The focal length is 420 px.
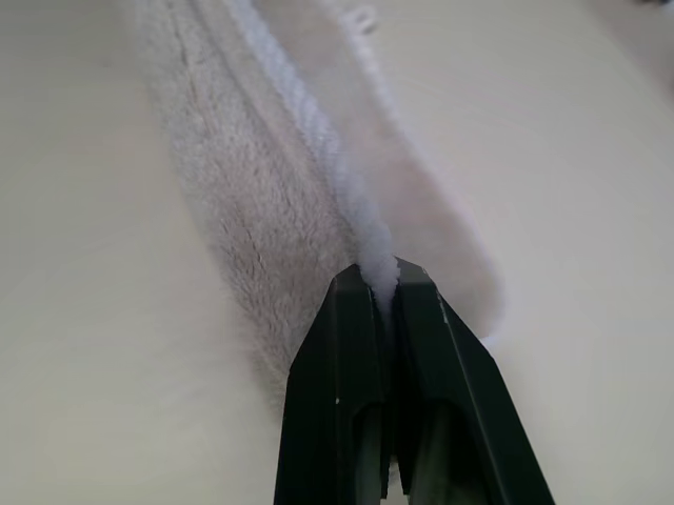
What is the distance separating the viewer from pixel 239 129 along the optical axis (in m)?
0.11

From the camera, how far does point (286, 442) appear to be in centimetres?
5.7

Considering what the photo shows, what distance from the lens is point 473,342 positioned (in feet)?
0.22

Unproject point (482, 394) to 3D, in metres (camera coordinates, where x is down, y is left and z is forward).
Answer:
(0.021, -0.022, 0.060)

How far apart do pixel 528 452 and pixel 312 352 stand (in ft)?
0.11

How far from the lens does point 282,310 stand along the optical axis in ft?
0.34

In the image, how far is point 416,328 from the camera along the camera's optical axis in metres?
0.07

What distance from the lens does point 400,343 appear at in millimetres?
69

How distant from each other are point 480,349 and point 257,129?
7.6cm

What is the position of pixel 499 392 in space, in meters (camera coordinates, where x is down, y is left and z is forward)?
(0.021, -0.025, 0.061)

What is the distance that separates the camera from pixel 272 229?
10.4 cm

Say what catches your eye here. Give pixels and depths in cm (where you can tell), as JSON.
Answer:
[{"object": "cord", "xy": [373, 259]}, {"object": "towel", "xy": [252, 189], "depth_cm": 10.8}]

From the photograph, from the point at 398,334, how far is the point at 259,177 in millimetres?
57

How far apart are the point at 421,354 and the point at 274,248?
0.05 m

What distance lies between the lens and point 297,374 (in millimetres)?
64
